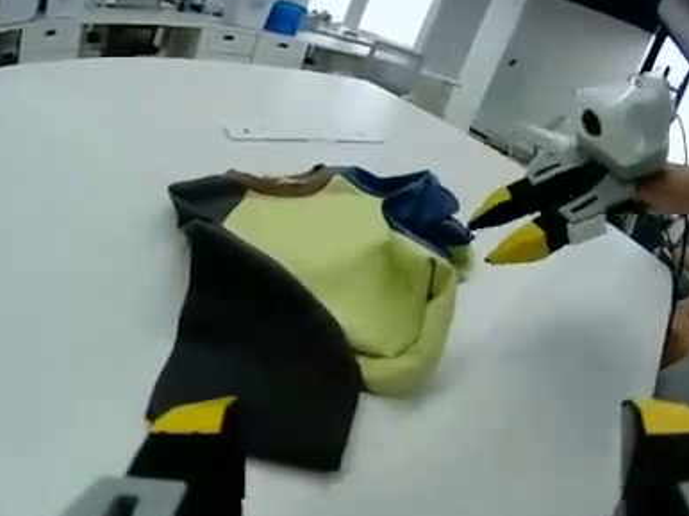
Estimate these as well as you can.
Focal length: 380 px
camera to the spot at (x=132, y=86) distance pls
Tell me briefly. Maybe 59.2 cm.
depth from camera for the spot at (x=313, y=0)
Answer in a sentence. It's 609.5 cm away.
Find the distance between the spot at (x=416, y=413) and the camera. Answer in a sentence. It's roughly 21.9 cm from the lens.
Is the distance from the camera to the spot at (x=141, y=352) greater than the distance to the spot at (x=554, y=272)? no
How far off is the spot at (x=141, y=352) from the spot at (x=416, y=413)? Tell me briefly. Around 17.4 cm.
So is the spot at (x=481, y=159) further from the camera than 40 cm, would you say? yes
